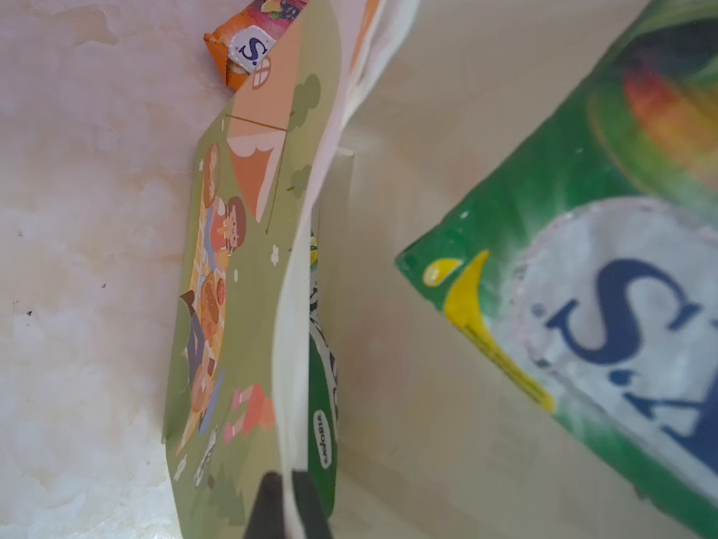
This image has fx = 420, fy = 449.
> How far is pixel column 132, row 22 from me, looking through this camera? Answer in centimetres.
roughly 27.8 cm
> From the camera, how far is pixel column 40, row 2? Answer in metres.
roughly 0.246 m
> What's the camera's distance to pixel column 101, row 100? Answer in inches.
roughly 10.4 in
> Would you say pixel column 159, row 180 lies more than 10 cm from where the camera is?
yep
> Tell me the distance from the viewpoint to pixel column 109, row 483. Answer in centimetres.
roughly 25.4 cm
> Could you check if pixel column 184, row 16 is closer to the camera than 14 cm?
nope
